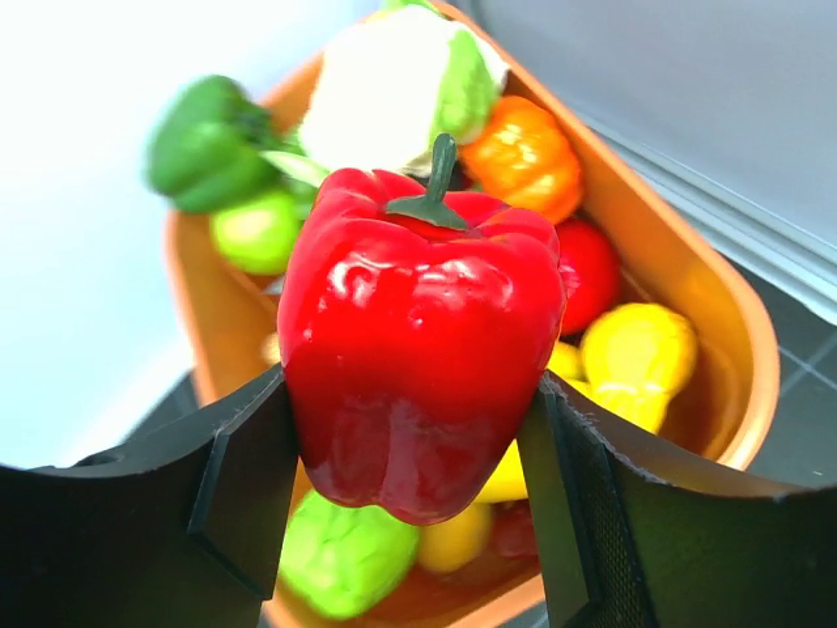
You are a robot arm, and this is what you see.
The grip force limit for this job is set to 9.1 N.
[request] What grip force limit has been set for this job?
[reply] 9.1 N
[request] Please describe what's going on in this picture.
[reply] Two dark gripper fingers hold a shiny vegetable above an orange container. The container is filled with colourful produce, including a cauliflower and several round yellow, green and red items. A pale surface is on the left, and dark tiled flooring shows at the right.
[request] Give the true size of the red pepper at (412, 353) along its longest axis.
[reply] Roughly 8.6 cm at its longest.
[request] Would you mind estimating how wide the red pepper at (412, 353) is?
[reply] Just about 6.0 cm.
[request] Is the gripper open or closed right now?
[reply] It is closed around the item it is holding, with the fingers kept apart by it.
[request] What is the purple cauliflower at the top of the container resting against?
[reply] The cauliflower is white, not purple.
